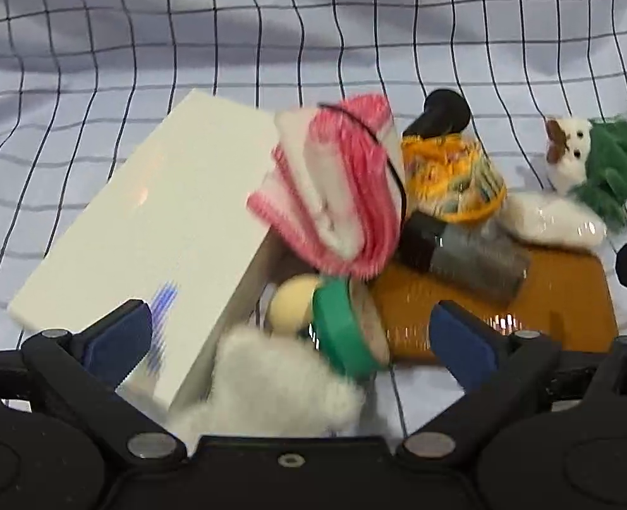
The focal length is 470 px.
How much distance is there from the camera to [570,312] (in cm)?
23.9

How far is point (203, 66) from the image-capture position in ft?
1.205

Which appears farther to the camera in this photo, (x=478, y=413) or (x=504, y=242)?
(x=504, y=242)

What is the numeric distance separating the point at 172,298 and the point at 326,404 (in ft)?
0.265

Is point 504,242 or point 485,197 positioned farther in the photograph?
point 485,197

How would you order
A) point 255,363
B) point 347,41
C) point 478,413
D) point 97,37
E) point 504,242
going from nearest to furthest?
point 478,413 < point 255,363 < point 504,242 < point 97,37 < point 347,41

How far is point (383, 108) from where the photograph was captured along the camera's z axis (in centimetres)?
23.1

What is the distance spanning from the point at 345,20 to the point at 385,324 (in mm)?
266

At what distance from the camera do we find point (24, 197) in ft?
0.971

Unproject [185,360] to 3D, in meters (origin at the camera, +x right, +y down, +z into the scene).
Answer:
(-0.052, 0.044, 0.186)

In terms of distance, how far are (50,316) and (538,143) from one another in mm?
366

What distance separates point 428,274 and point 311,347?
8.4 centimetres

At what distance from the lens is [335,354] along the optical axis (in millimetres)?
194

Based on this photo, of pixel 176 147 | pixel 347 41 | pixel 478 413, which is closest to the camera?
pixel 478 413

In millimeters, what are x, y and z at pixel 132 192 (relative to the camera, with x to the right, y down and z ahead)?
(-95, -31, 233)

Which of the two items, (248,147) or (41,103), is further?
(41,103)

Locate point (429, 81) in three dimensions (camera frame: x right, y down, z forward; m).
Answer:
(0.103, -0.149, 0.384)

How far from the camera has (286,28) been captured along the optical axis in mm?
345

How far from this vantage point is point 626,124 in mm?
296

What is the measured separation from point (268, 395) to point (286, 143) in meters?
0.111

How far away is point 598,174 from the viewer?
0.915 feet

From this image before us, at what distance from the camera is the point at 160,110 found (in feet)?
1.144

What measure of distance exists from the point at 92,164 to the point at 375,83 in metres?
0.240
